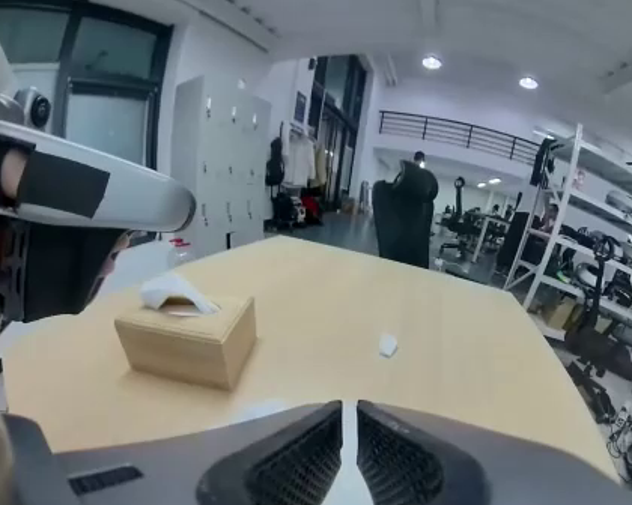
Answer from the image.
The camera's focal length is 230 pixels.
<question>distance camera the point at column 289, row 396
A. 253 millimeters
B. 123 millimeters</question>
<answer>A.</answer>
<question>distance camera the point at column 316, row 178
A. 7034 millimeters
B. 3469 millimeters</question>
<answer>B.</answer>
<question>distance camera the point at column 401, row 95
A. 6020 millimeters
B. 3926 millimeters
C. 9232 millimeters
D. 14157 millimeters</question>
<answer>B.</answer>
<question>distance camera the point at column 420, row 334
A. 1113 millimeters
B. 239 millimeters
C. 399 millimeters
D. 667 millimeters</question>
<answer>C.</answer>
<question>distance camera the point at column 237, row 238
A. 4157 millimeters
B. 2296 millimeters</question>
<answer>B.</answer>
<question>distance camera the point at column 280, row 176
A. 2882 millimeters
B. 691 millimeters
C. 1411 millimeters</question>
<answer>A.</answer>
